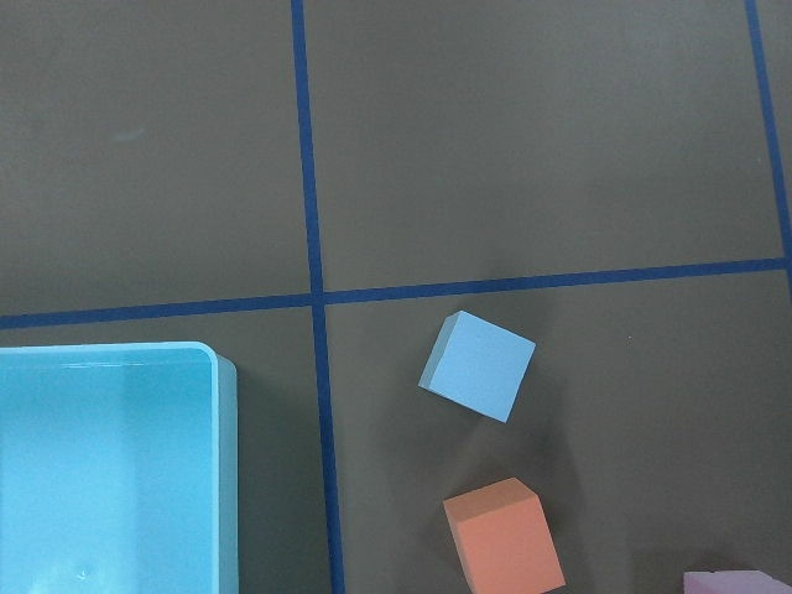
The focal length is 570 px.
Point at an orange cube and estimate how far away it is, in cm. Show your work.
Location: (499, 525)
Edges: (460, 556), (548, 528)
Apparent size = sqrt((548 - 460)**2 + (556 - 528)**2) = 92 px
Real size ~ 6.3 cm
Depth = focal length * real size / apparent size = 570 * 6.3 / 92 = 39.0 cm
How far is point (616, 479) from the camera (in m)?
0.457
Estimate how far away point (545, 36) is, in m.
0.491
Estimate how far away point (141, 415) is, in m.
0.437
